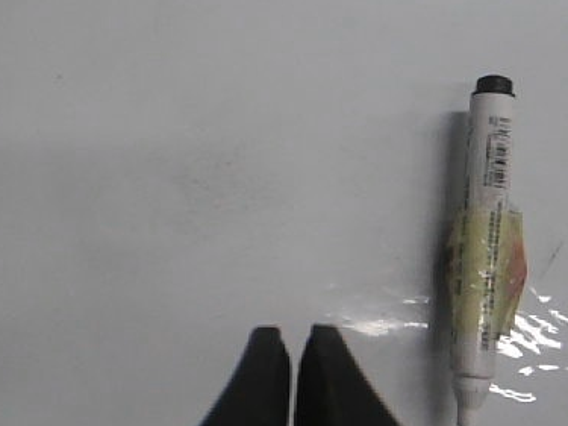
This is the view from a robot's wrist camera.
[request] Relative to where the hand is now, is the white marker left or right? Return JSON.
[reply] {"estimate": "right"}
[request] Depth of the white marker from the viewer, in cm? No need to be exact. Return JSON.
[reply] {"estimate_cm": 25}
